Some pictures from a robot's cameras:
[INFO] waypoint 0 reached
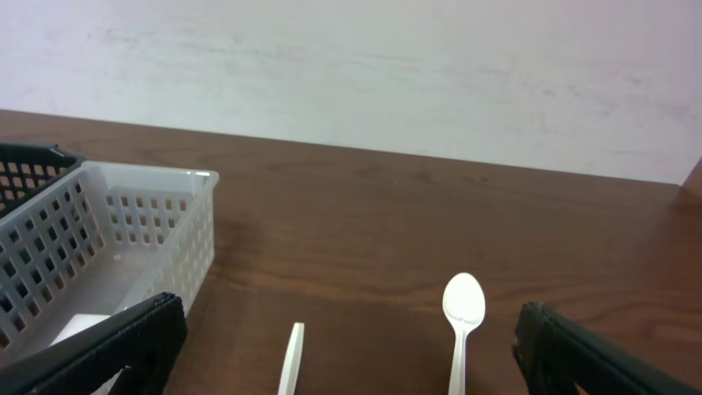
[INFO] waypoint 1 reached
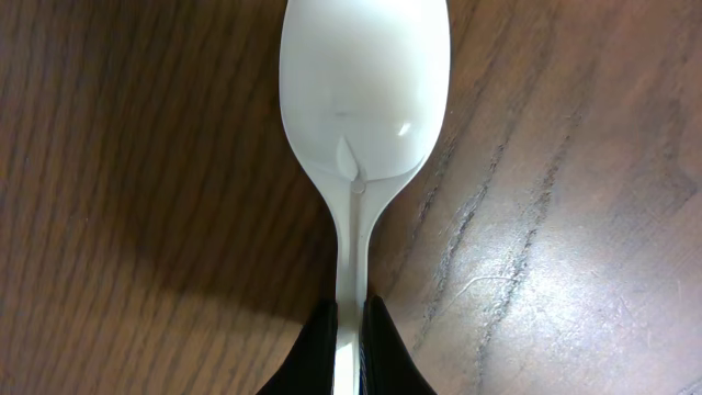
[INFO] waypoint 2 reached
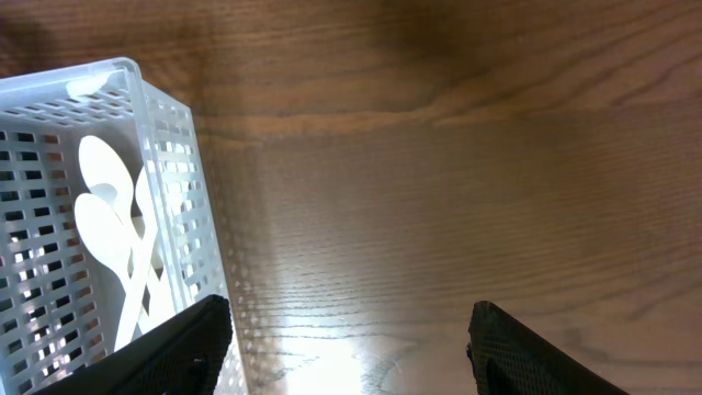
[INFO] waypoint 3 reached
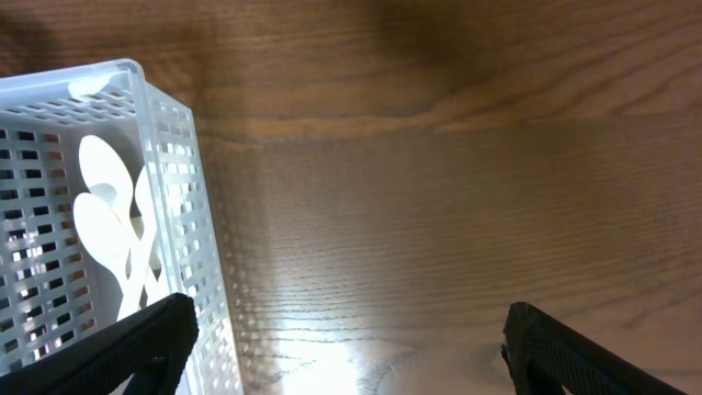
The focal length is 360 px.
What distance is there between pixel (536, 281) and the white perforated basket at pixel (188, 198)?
28.1 cm

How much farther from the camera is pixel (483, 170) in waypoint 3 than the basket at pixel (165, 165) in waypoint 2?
7.4 cm

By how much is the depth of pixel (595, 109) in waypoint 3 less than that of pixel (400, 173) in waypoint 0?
26.9 cm

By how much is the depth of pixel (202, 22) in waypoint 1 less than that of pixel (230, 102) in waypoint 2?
20.6 cm

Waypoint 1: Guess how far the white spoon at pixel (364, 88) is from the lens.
7.5 cm

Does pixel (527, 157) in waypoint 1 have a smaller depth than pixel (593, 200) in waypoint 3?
yes

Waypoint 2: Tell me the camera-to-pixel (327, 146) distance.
28.6 cm

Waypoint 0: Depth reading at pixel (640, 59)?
51.4 cm

